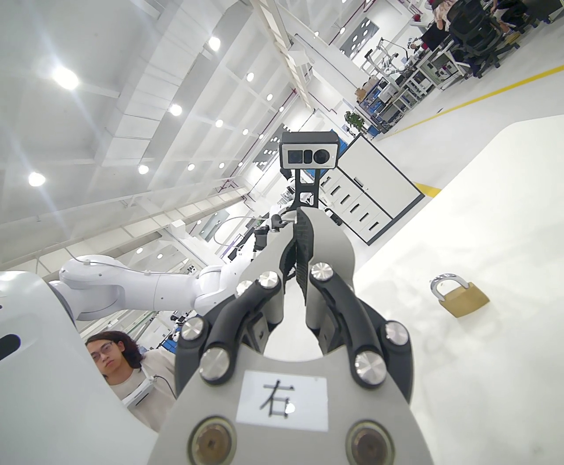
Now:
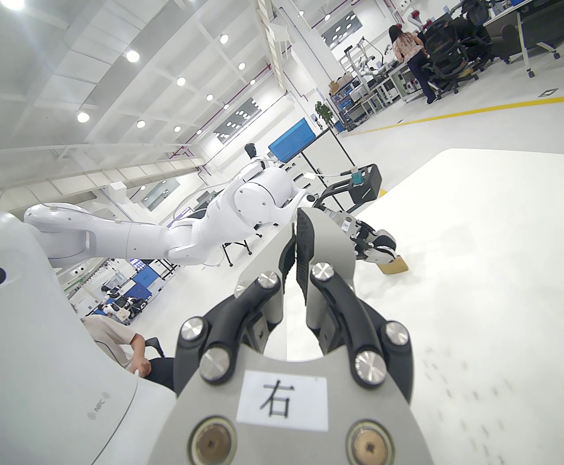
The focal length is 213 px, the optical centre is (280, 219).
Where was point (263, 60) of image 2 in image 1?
[288, 86]
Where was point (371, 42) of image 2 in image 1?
[391, 40]
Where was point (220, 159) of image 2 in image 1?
[262, 185]
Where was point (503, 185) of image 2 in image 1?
out of view
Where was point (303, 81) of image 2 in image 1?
[329, 96]
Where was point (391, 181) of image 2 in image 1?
[442, 176]
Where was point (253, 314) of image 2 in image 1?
on the gripper
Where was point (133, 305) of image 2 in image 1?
hidden
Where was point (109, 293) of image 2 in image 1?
[177, 322]
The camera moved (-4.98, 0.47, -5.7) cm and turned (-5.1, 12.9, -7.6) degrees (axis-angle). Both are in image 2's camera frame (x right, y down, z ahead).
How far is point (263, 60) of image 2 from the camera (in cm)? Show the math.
In image 1: (288, 86)
Lens distortion: small
Without the rotation = (288, 86) rotated by (5.1, -12.9, 7.6) degrees = (259, 56)
Disparity in x = 259 - 263 = -4 px, too small to triangulate
Estimated depth ≈ 519.8 cm
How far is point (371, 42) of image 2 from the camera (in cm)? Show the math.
In image 1: (391, 40)
Lens distortion: too large to triangulate
Estimated depth ≈ 473.8 cm
